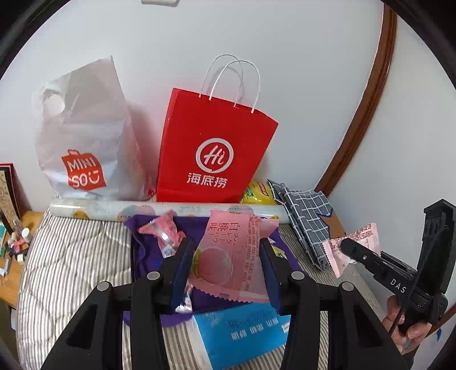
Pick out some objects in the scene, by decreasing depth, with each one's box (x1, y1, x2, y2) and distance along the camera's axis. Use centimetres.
- gray checkered fabric: [268, 180, 333, 271], 55.1 cm
- yellow snack bag: [240, 182, 276, 205], 53.3 cm
- red paper bag: [157, 60, 278, 203], 36.4 cm
- rolled plastic sheet: [49, 198, 290, 223], 30.7 cm
- purple cloth: [124, 215, 302, 327], 28.6 cm
- blue box: [194, 303, 290, 370], 17.2 cm

